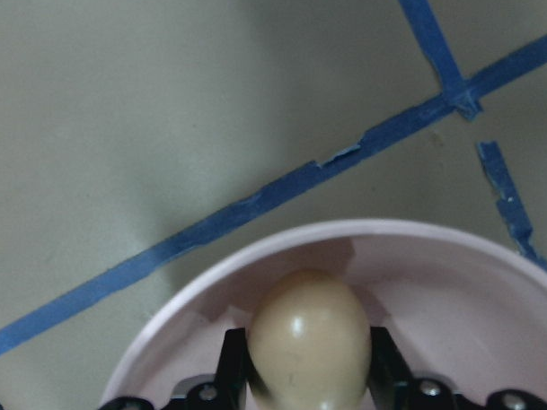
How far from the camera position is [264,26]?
0.157m

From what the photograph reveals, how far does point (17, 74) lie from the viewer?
15.8cm

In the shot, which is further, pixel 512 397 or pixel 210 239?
pixel 210 239

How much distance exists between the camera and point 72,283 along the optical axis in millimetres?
172

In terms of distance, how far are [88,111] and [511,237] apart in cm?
17.8

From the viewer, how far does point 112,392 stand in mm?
152

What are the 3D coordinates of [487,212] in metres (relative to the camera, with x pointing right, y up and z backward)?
(0.088, -0.003, -0.171)

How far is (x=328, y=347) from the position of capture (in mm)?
130

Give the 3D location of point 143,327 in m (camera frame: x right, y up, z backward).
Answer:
(-0.055, -0.051, -0.175)

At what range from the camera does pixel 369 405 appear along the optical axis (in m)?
0.165

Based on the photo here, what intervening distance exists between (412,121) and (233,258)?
8.9 centimetres

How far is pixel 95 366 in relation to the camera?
0.585 feet

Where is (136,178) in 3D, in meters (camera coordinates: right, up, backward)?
(-0.055, 0.010, -0.165)

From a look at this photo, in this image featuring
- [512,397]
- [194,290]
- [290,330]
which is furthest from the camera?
[194,290]

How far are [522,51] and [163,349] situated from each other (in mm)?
177

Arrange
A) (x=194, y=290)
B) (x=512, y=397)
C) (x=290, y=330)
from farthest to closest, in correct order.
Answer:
(x=194, y=290) → (x=290, y=330) → (x=512, y=397)

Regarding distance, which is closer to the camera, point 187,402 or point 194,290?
point 187,402

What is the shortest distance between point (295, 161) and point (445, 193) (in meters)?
0.063

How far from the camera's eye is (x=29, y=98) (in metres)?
0.159

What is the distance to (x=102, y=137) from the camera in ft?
0.532

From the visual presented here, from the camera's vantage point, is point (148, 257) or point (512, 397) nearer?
point (512, 397)

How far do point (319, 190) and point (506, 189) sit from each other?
7.7 centimetres

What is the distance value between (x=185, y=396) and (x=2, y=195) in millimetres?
114
